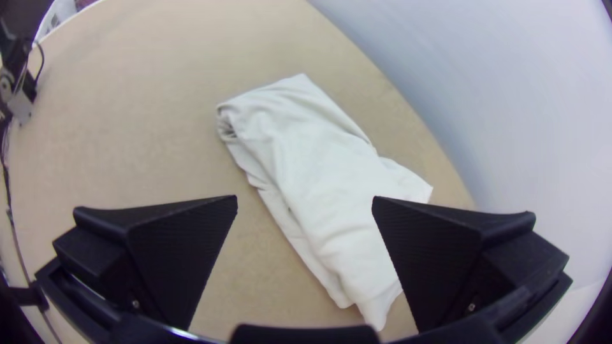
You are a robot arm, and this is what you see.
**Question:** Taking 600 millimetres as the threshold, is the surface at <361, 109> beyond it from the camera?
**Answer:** no

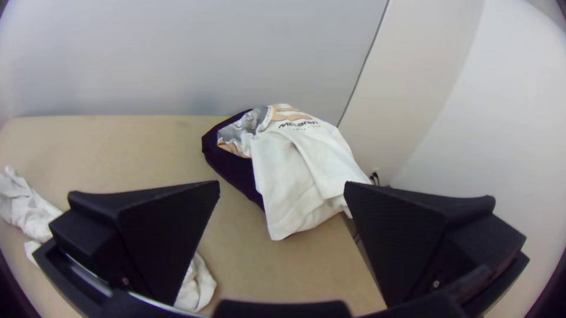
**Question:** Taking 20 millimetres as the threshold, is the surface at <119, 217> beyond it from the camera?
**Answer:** yes

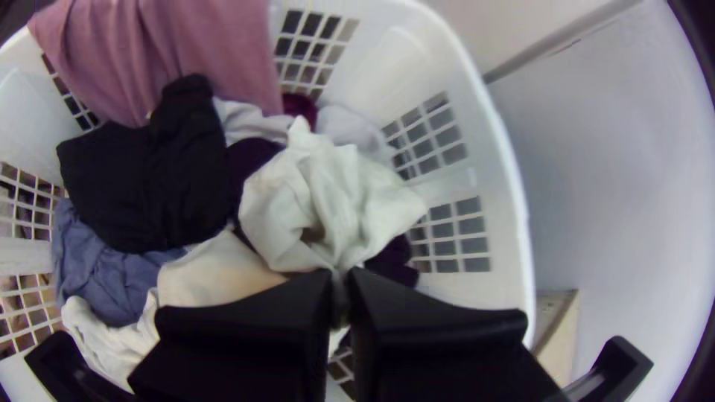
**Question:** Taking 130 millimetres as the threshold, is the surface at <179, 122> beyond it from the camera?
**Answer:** yes

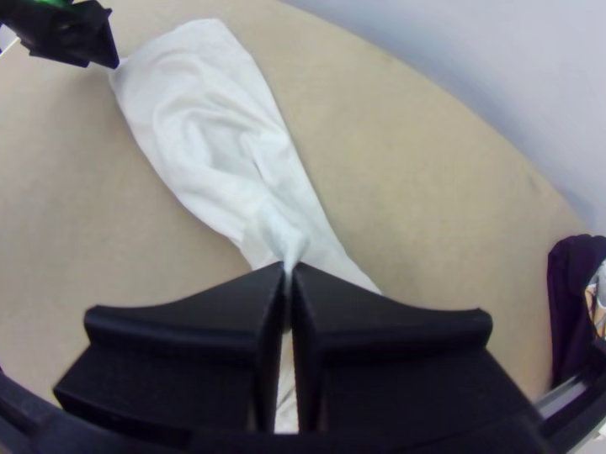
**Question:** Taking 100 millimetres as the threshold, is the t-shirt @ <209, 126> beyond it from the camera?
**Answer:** yes

